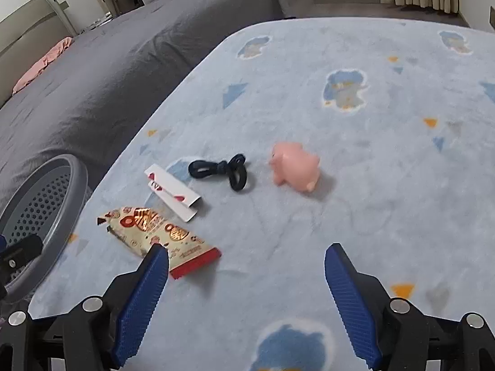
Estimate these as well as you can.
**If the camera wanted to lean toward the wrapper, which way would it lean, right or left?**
Left.

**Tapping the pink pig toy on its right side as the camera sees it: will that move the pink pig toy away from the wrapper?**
No.

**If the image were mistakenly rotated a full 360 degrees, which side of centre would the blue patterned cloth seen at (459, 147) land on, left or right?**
Right.

